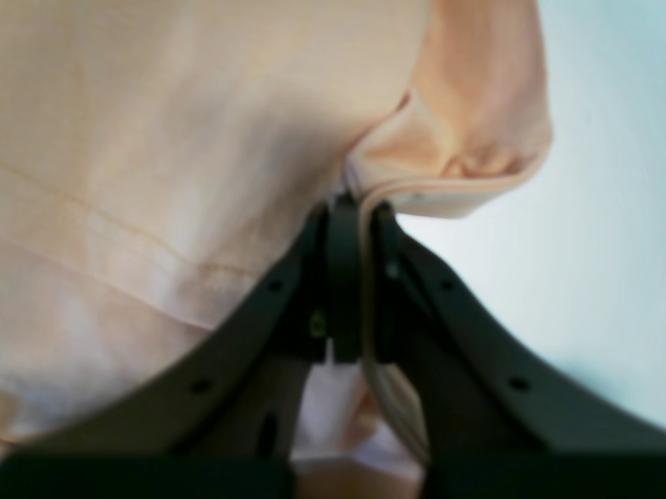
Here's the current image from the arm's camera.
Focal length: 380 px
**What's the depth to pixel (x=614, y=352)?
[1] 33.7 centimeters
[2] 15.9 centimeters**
2

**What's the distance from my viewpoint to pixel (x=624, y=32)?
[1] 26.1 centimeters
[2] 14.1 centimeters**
2

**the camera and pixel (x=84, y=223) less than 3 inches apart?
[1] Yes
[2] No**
2

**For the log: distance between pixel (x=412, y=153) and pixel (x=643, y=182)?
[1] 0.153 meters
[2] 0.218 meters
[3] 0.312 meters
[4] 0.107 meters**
4

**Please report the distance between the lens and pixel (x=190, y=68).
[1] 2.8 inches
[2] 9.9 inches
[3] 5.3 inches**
3

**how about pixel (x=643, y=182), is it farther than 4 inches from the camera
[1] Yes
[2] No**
1

